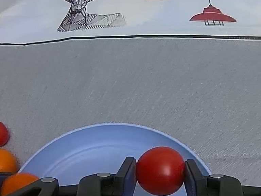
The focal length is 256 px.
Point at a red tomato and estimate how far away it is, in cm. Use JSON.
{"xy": [161, 170], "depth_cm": 13.2}
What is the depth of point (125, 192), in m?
0.099
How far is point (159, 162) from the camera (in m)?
0.134
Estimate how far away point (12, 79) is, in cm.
34.1
